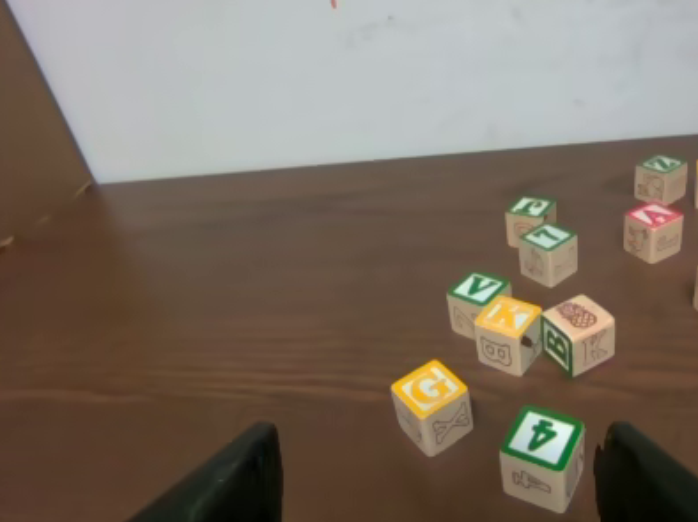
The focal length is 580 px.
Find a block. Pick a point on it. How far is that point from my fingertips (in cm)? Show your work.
Where the fingertips would meet: at (428, 455), depth ≈ 9.5 cm
Block: at (542, 448), depth ≈ 25.3 cm
Forward = object depth - fingertip depth = 25.3 - 9.5 = 15.8 cm
Right of the fingertips ≈ 4.9 cm
Down from the fingertips ≈ 5.3 cm
Distance = √(forward² + right² + down²) = √(15.8² + 4.9² + 5.3²) = 17.4 cm
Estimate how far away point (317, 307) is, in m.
0.42
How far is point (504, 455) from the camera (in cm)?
25.6
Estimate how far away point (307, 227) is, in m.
0.53
